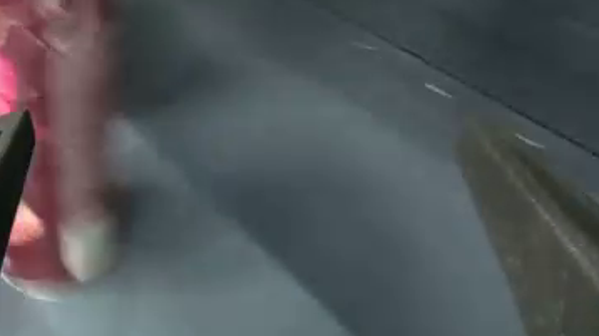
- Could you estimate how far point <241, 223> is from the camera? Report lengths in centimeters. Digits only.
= 32.1
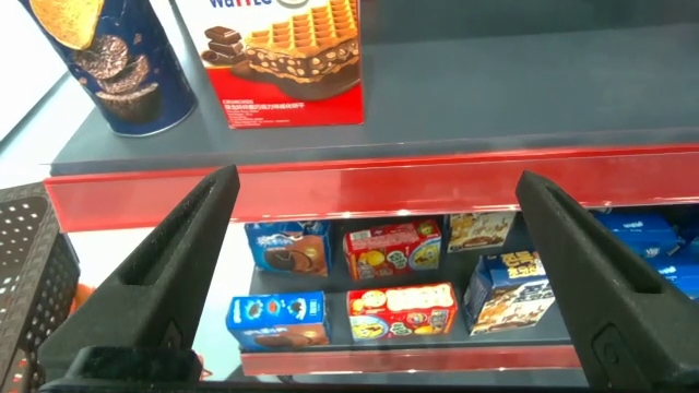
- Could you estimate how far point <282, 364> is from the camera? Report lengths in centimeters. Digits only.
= 46.9
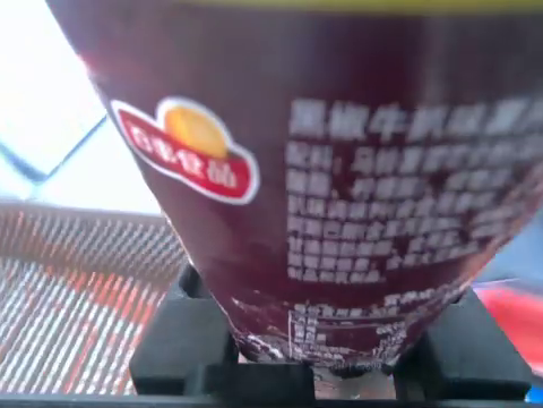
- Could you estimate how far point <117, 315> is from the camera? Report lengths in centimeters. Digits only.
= 34.2
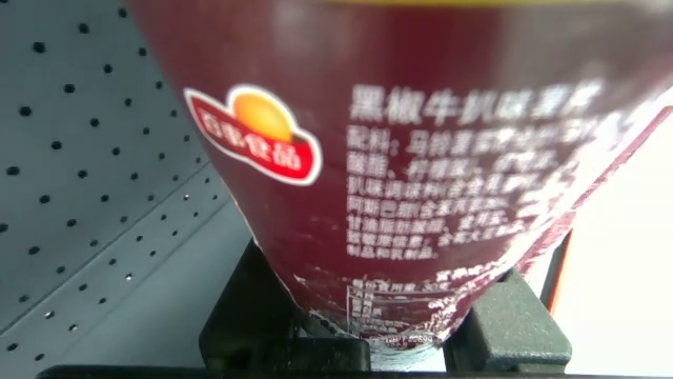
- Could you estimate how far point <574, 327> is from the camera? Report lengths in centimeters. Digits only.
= 23.6
